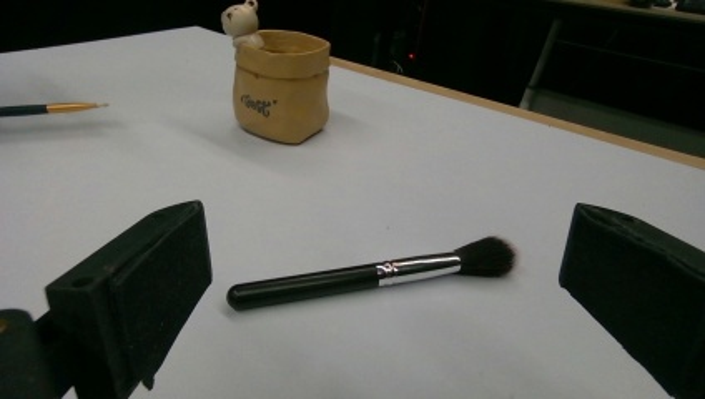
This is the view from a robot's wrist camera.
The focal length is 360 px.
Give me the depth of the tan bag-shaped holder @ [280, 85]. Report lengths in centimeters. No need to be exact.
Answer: Somewhere near 28 centimeters.
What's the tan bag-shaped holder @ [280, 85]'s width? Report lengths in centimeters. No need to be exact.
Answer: Just about 8 centimeters.
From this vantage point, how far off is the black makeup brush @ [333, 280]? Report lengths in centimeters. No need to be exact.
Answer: About 18 centimeters from the camera.
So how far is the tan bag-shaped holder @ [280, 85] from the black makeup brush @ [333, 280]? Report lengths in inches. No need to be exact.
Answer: Around 7 inches, point to point.
